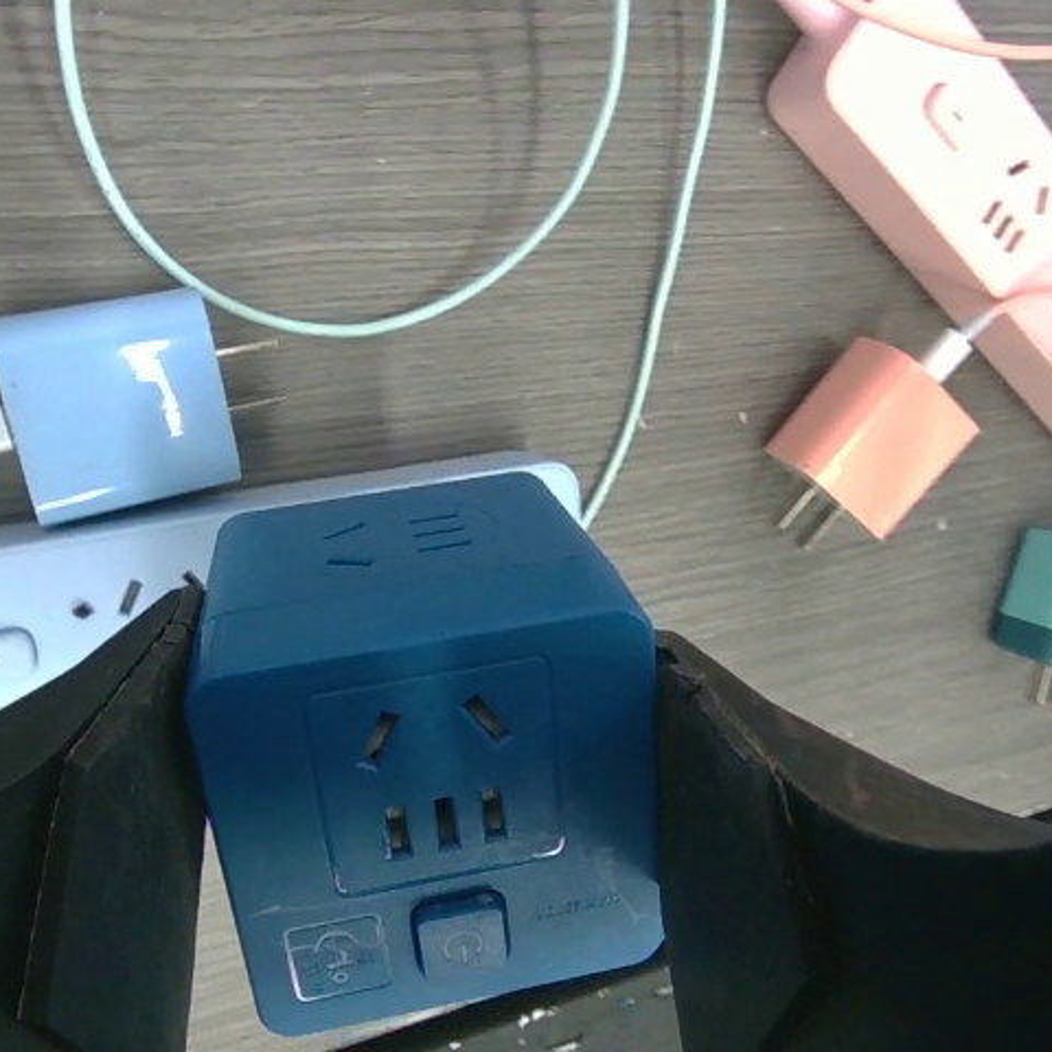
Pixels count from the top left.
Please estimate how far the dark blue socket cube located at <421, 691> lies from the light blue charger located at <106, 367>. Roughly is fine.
approx 108 mm
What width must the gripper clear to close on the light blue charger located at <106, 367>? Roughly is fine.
About 41 mm across.
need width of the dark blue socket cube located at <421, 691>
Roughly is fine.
56 mm or so.
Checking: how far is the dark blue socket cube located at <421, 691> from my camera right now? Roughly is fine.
About 115 mm.
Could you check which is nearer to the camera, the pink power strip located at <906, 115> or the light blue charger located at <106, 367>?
The light blue charger is closest.
